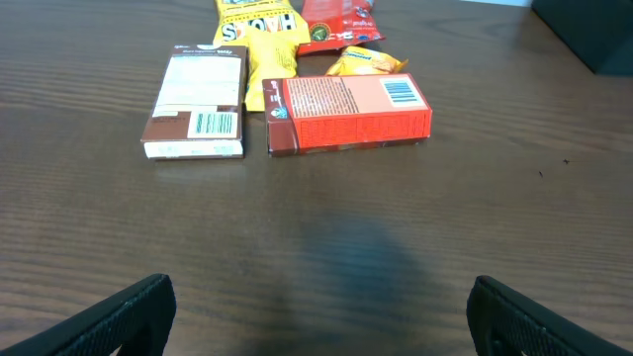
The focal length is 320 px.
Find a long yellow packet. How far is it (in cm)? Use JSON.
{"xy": [269, 15], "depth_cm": 38.2}
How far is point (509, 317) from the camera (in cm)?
7.5
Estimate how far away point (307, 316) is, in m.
0.201
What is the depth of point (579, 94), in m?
0.383
